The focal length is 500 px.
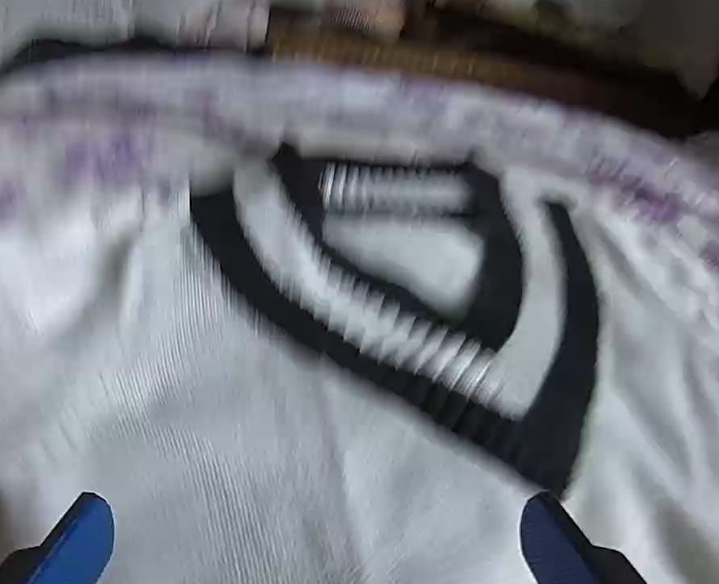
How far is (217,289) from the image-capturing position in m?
0.199

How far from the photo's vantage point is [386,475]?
144 mm

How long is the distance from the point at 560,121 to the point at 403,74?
0.678 feet

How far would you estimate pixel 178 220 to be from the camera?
0.228 metres

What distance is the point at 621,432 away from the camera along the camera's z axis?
6.84 inches

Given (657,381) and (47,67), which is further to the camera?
(47,67)

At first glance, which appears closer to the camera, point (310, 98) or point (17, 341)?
point (17, 341)

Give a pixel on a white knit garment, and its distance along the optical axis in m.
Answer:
[290, 556], 0.124 m

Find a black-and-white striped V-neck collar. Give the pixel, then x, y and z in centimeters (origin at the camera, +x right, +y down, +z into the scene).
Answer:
(404,348), at (1.8, 2.2, 19.5)

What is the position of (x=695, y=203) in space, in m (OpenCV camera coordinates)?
(0.269, -0.080, 0.327)

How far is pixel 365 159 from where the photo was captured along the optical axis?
0.973 feet

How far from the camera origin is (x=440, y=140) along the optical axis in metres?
0.324

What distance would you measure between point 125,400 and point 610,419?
186 millimetres

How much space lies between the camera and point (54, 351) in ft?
0.552

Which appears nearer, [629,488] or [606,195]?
[629,488]

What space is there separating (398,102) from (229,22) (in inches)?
9.84

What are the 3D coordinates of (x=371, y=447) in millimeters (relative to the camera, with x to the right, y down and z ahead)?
(4, 49, 152)

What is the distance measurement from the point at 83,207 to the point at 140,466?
0.563ft

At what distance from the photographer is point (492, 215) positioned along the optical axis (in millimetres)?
284
